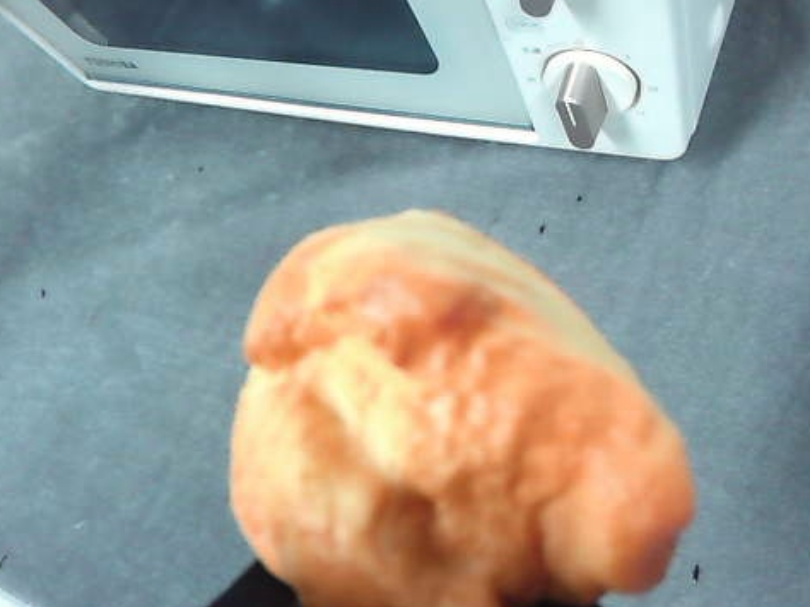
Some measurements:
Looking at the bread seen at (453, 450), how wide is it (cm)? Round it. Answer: 5
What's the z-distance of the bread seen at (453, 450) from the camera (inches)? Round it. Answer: 3
